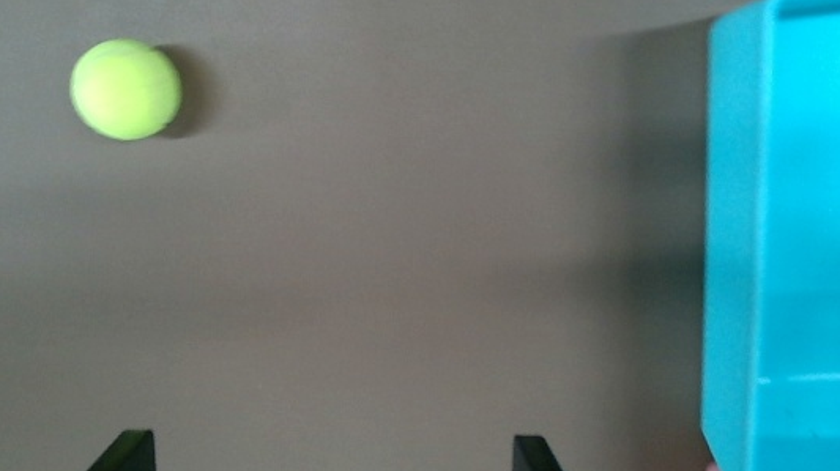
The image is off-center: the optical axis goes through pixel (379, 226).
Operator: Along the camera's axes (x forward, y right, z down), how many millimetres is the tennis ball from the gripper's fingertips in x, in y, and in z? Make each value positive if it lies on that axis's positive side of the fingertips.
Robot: (223, -151, -151)
